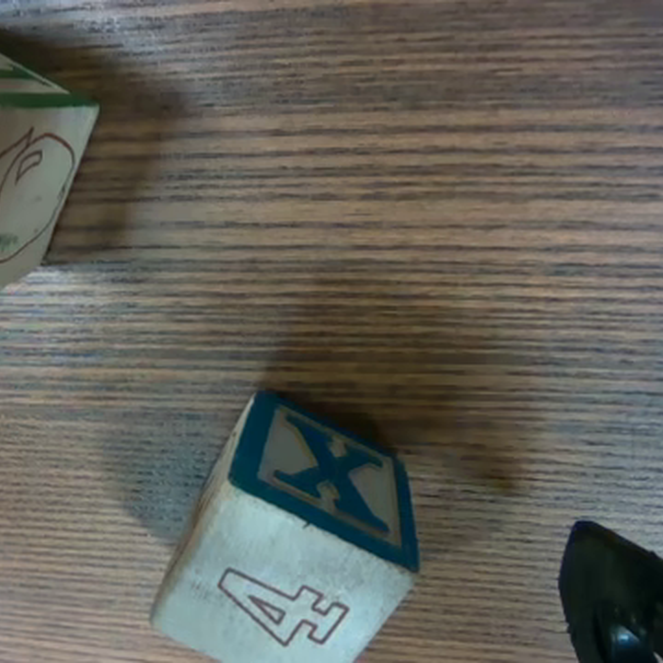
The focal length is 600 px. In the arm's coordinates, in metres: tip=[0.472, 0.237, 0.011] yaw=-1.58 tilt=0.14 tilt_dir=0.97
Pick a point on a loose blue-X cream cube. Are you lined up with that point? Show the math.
Loose blue-X cream cube: at (299, 536)
Where the gripper would land: (273, 549)
Offset right in the picture ~ 0.006 m
Offset up in the picture ~ 0.013 m
Picture right, in the arm's axes = (cos(yaw), sin(yaw)) = (cos(-1.58), sin(-1.58)) = (-0.009, -1.000)
Picture up, in the arm's axes = (-sin(yaw), cos(yaw)) = (1.000, -0.009)
Move = offset right * picture right + offset up * picture up = 0.006 * (-0.009, -1.000) + 0.013 * (1.000, -0.009) = (0.013, -0.006) m
New position = tip + move = (0.472, 0.237) + (0.013, -0.006) = (0.485, 0.231) m
Distance to move = sqrt(0.013**2 + (-0.006)**2) = 0.014 m
Lined up (within 0.02 m)? 0.014 < 0.02, so yes
